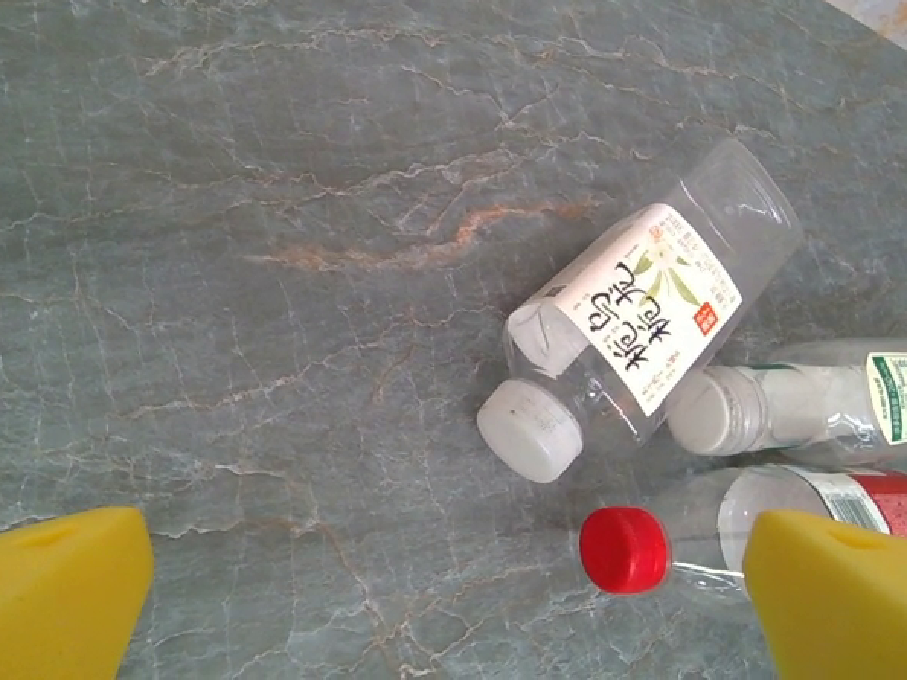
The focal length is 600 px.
The red cap at (624, 549) should sit in the middle of the final image. Trimming is not allowed, only adding canvas: which side, left or right?
right

If you removed whichever of the white-labelled bottle at (698, 253) or the green-and-white label at (898, 375) is further left in the image, which would remain?
the green-and-white label

From the camera's view, which side of the green-and-white label at (898, 375) should I push, right or left, to slide it away from the red cap at (624, 549)?
left

If the white-labelled bottle at (698, 253) were pushed to the right in the image, would it end up nearer the photo's centre?
no

Which direction, right or left, would you tug the white label at (654, 298) to get it nearer the middle of the image?
left

